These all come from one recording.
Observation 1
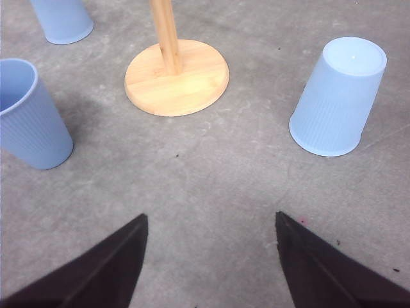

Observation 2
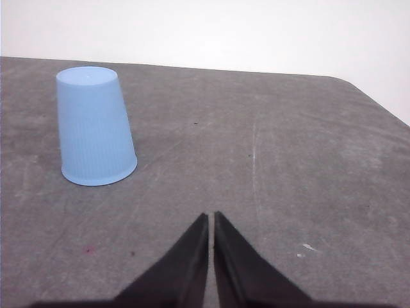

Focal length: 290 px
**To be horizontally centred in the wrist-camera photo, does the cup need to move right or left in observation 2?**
Right

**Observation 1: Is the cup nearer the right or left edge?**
Right

